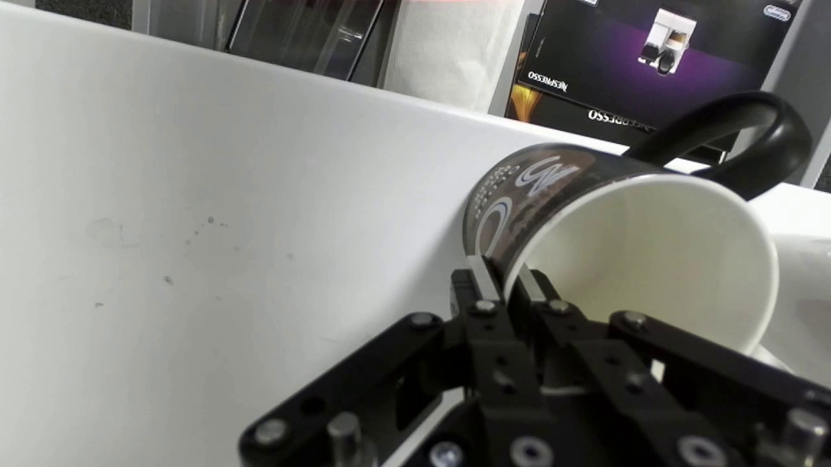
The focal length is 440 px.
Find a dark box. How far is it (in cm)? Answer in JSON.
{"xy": [636, 57], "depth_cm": 39.2}
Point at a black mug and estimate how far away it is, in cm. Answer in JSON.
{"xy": [644, 237], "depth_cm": 20.7}
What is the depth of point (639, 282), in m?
0.211
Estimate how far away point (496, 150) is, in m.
0.219
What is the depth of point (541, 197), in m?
0.161
